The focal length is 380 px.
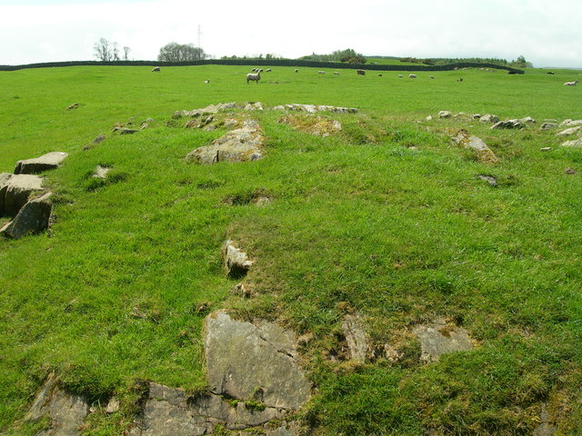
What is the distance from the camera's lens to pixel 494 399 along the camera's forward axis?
509 cm

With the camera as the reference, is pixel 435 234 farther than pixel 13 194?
No

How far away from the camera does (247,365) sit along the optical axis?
5801 mm

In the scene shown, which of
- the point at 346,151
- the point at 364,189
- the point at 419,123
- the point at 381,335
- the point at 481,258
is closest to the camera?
the point at 381,335

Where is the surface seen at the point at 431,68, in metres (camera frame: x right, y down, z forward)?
(25.34, -26.98, 68.06)

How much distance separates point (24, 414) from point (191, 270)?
3.73 metres

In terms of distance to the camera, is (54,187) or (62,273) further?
(54,187)

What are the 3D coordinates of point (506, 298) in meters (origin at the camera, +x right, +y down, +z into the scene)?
(3.70, 1.38, 6.46)

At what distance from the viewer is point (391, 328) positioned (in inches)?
239

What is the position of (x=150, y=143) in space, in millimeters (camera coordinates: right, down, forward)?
(-5544, -2961, 14891)

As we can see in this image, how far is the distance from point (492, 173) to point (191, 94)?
3014 cm

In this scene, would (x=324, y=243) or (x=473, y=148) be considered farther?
(x=473, y=148)

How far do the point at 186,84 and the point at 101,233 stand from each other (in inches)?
1546

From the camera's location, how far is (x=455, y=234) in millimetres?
8234

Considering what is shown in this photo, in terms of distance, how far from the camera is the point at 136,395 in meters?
5.60

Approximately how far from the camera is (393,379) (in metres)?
5.44

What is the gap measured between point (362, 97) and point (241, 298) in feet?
95.8

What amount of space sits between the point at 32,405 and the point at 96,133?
19.1 meters

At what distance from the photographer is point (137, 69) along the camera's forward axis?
6438cm

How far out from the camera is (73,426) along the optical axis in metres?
5.40

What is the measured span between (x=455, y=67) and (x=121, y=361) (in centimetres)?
7940

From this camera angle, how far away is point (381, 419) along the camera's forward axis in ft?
16.6

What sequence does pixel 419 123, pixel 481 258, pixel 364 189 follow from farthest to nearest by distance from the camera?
pixel 419 123 → pixel 364 189 → pixel 481 258
